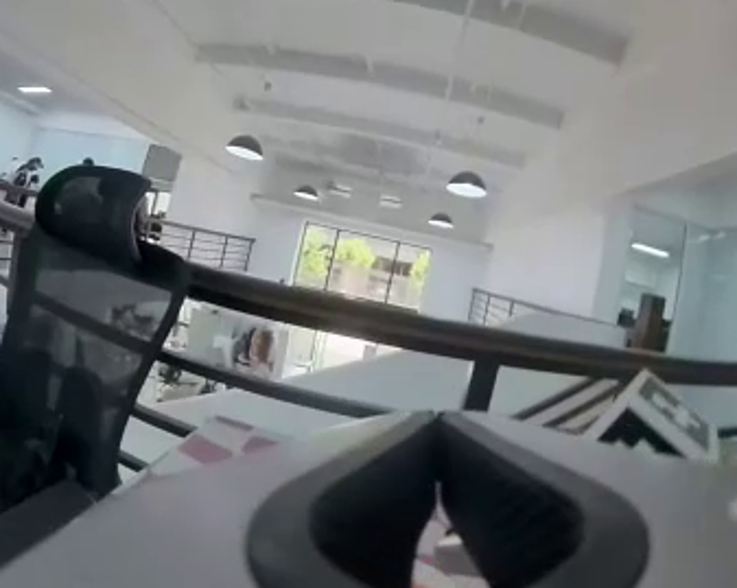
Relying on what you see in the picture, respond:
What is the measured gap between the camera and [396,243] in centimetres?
555.3

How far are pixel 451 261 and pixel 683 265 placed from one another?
355.1cm

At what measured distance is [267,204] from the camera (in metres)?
5.773

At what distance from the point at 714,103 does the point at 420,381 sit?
2.799 meters

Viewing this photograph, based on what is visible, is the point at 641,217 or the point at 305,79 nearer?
the point at 641,217

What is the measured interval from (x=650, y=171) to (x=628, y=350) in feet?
8.154

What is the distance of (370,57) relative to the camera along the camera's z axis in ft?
11.785

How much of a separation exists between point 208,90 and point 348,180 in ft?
8.951

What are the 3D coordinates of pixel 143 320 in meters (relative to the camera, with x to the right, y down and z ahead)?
(-0.402, 0.054, 0.556)

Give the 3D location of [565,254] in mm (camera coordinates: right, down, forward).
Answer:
(2405, -444, 3579)

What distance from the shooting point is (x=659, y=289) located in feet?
10.465

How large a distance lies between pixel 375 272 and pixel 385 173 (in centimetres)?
174.2

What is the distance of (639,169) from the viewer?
216.0 centimetres

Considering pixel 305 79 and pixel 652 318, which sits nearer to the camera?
pixel 652 318

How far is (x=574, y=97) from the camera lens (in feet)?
10.216

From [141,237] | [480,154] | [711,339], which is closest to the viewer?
[141,237]

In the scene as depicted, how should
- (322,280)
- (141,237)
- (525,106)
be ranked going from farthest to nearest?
(322,280) → (525,106) → (141,237)

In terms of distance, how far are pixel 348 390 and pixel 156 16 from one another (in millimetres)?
4807

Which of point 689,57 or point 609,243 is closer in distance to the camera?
point 689,57

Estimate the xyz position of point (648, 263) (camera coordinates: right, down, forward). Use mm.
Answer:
(3456, -293, 3216)

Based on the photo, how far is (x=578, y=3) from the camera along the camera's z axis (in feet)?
5.986

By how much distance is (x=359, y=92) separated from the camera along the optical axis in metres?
4.219

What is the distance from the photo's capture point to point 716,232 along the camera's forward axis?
2599mm
